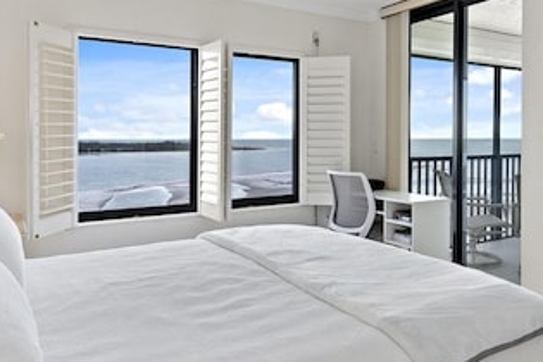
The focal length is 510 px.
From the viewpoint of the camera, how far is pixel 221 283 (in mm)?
2091

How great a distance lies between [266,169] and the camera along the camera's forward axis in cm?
487

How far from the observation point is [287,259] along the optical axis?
228 cm

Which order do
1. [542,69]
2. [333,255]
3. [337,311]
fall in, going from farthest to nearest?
[542,69] > [333,255] > [337,311]

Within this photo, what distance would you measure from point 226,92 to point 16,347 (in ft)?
10.9

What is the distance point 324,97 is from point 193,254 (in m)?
2.50

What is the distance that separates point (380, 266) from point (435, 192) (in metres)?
2.98

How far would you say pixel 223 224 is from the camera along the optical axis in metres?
4.52

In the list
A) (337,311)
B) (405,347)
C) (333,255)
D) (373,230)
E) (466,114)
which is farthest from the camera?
(373,230)

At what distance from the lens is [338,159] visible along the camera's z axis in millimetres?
4699

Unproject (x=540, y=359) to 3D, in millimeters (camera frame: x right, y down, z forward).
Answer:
(884, 585, 1611)

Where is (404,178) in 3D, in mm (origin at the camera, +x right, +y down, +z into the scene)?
(1256, -26, 4677)

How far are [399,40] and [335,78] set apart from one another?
28.6 inches

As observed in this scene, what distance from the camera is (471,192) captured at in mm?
4382

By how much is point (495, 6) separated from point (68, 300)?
374 cm

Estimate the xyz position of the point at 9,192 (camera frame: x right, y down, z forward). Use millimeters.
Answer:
(-1718, 57, 3781)

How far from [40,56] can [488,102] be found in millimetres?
3410

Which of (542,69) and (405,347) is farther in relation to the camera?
(542,69)

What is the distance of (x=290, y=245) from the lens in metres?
2.51

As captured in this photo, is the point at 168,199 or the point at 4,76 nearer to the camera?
the point at 4,76

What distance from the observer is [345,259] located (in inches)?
89.0

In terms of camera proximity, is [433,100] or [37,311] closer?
[37,311]

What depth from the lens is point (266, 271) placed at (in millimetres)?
2227
